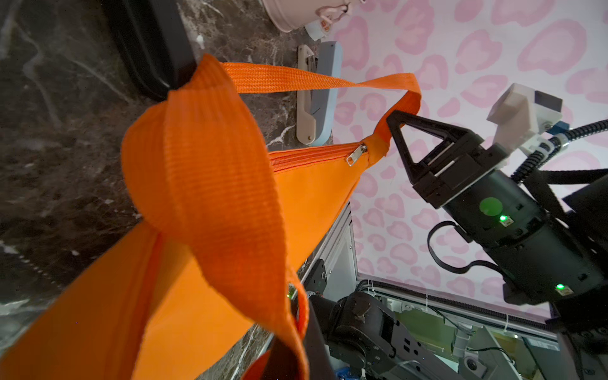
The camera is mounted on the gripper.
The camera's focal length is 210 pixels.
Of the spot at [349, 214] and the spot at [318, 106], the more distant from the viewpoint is the spot at [349, 214].
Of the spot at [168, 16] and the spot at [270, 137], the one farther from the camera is the spot at [270, 137].
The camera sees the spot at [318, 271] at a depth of 43.4cm.
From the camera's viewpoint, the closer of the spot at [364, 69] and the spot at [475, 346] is the spot at [364, 69].
